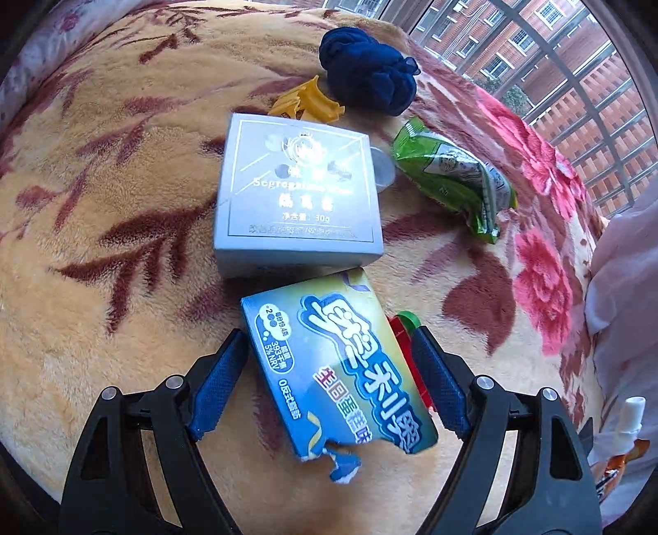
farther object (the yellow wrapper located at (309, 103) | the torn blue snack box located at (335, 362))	The yellow wrapper
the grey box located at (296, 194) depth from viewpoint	3.4 inches
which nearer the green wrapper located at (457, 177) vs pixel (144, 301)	Pixel (144, 301)
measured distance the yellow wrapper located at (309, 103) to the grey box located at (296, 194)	4.6 inches
